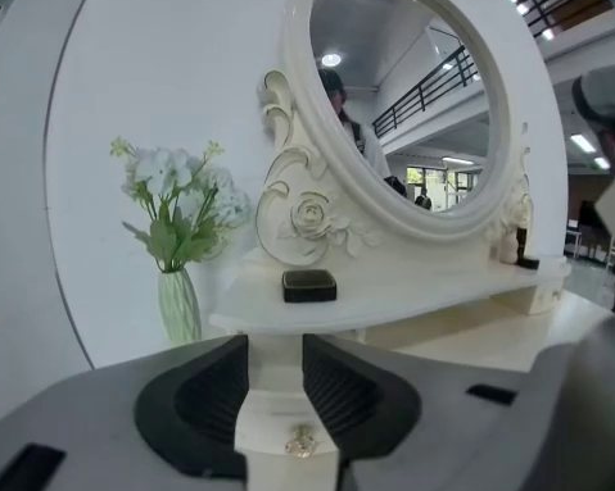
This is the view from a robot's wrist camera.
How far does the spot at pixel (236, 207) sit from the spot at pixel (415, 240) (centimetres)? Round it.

30 centimetres.

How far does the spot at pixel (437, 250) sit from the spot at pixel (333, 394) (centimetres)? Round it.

35 centimetres.

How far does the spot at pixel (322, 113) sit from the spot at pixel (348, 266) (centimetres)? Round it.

24 centimetres.

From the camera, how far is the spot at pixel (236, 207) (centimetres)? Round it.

19 centimetres.

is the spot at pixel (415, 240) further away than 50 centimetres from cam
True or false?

False.

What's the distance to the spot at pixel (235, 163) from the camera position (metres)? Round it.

0.28 metres.

